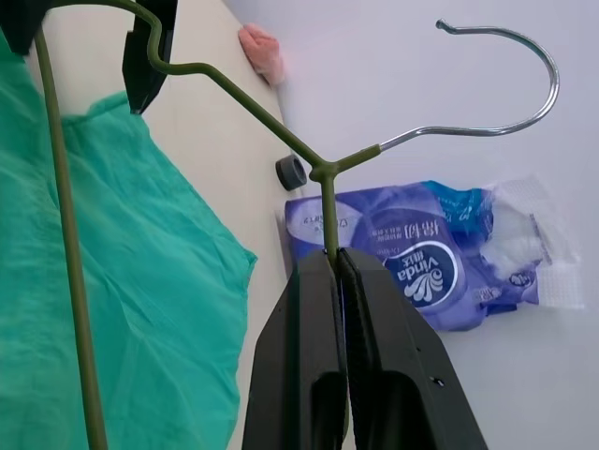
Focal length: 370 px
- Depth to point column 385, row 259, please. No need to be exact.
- 61 centimetres.
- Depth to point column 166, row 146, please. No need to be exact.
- 42 centimetres.
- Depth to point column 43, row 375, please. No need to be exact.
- 20 centimetres.
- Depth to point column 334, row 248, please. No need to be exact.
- 10 centimetres.
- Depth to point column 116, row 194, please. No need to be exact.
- 31 centimetres.
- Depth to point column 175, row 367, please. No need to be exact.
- 30 centimetres.
